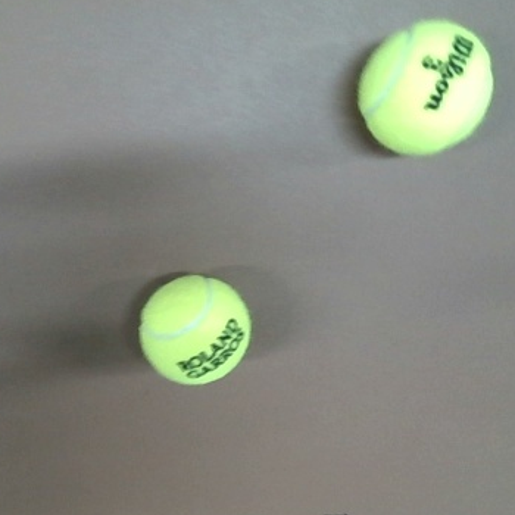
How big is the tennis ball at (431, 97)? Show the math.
True size: about 6.7 cm
Edges: (399, 33), (455, 145)
Size in the image = sqrt((455 - 399)^2 + (145 - 33)^2) = 125 px
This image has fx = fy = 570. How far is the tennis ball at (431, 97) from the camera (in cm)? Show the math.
Depth = focal length * true size / size in the image = 570 * 6.7 / 125 = 30.6 cm
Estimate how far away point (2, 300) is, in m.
0.39
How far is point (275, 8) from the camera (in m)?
0.33
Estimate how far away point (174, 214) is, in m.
0.37
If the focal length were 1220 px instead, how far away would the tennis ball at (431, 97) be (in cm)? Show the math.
Depth = focal length * true size / size in the image = 1220 * 6.7 / 125 = 65.4 cm
